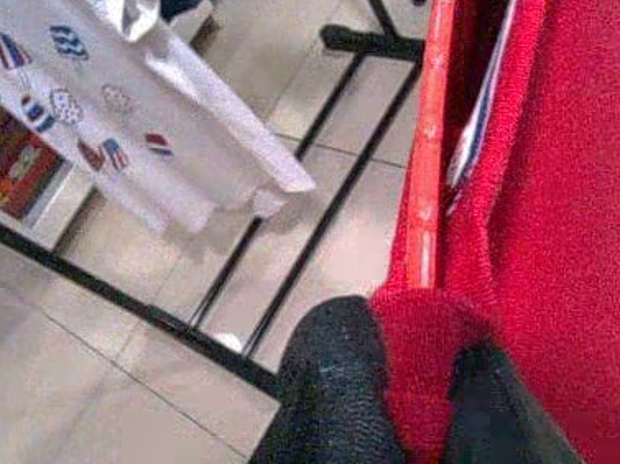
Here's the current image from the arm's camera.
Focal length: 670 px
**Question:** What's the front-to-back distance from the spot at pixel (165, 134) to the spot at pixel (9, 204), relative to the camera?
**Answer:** Around 48 centimetres.

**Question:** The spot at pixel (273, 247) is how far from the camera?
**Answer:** Around 116 centimetres.

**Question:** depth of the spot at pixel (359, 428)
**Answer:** Around 6 centimetres.

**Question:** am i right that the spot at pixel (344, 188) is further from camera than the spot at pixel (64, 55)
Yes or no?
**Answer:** Yes.

